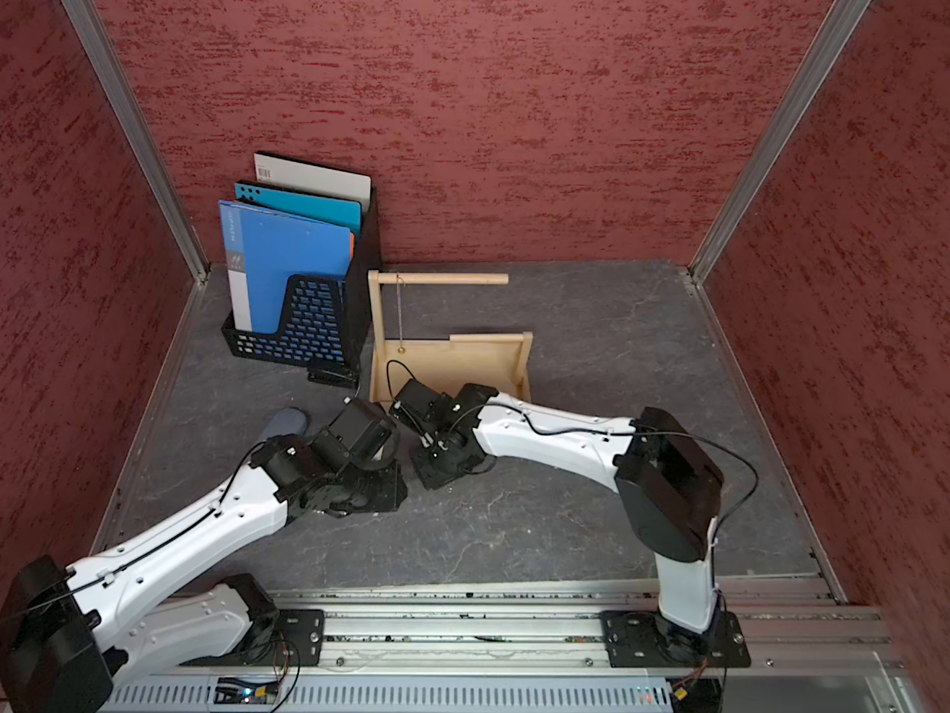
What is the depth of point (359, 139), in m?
1.008
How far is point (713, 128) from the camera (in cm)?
99.3
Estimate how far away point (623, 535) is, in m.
0.854
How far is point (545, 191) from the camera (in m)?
1.101
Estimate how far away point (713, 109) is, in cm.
96.1
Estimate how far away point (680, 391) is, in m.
1.033
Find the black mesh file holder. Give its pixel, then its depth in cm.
(328, 327), 94.2 cm
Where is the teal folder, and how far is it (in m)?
(309, 206), 0.919 m
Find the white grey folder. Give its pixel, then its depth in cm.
(292, 175), 99.8 cm
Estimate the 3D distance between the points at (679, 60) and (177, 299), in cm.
112.7
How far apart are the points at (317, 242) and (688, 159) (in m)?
0.753
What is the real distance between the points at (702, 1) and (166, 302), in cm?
114.1
